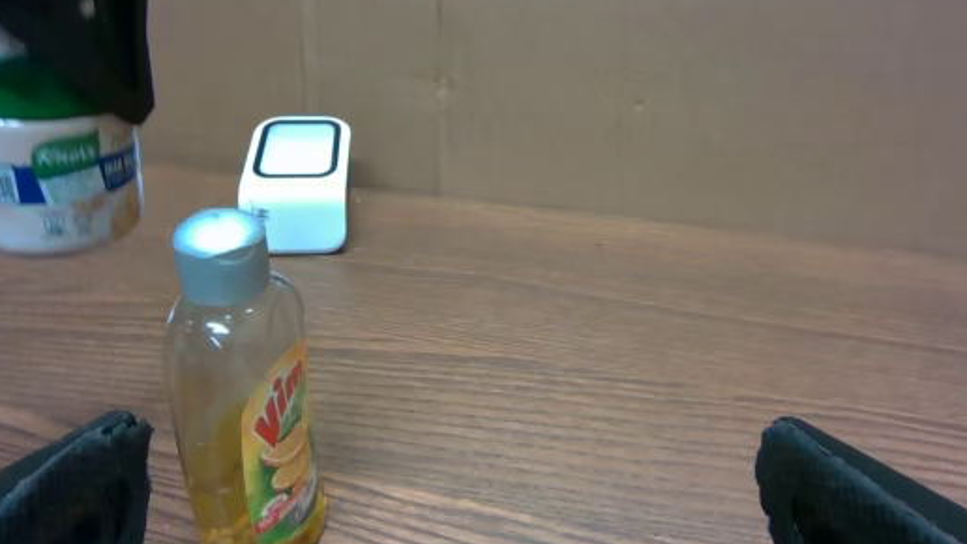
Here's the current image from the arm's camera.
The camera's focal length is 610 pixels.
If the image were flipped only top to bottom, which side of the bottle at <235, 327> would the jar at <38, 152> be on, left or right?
left
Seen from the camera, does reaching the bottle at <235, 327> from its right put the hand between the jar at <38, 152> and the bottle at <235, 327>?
no
